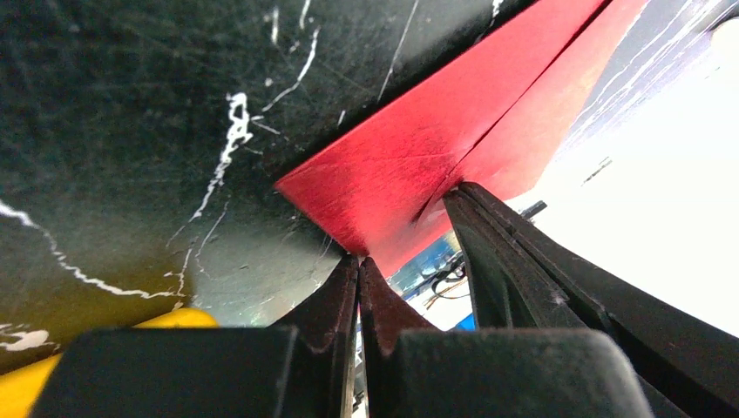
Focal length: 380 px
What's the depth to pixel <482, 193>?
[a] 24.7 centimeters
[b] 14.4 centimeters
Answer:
[b]
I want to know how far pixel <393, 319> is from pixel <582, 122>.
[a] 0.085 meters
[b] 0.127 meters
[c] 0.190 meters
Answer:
[c]
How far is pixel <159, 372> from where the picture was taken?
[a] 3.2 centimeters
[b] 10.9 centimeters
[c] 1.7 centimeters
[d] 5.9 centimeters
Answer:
[a]
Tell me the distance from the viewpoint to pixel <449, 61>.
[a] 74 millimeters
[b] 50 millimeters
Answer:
[a]
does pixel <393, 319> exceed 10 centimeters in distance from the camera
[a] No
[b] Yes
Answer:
[a]
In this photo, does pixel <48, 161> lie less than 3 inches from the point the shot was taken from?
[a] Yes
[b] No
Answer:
[a]
